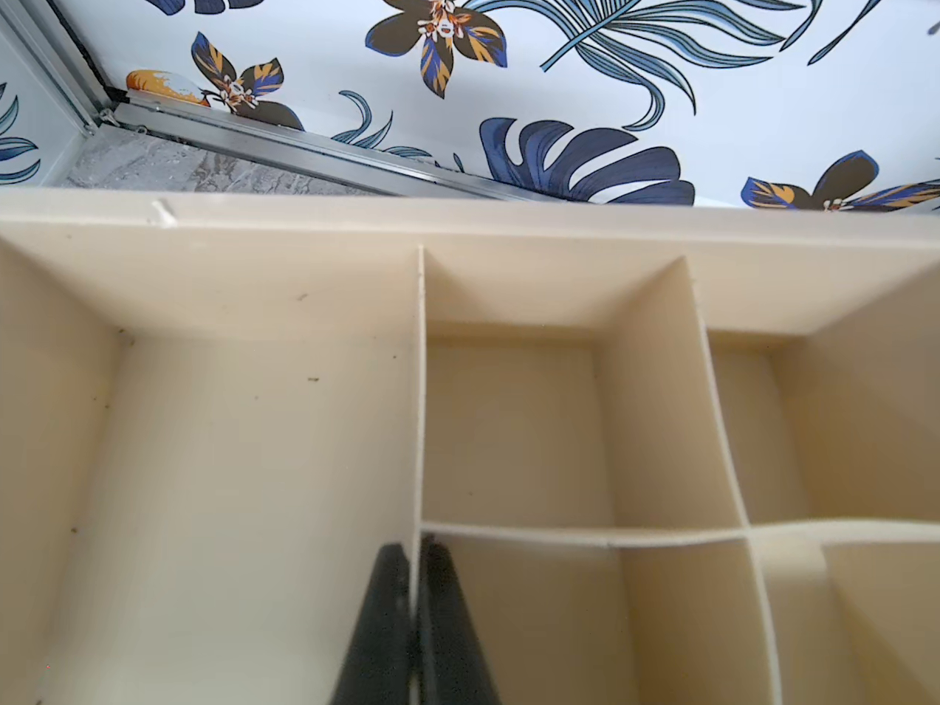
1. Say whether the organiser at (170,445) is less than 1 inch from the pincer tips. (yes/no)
No
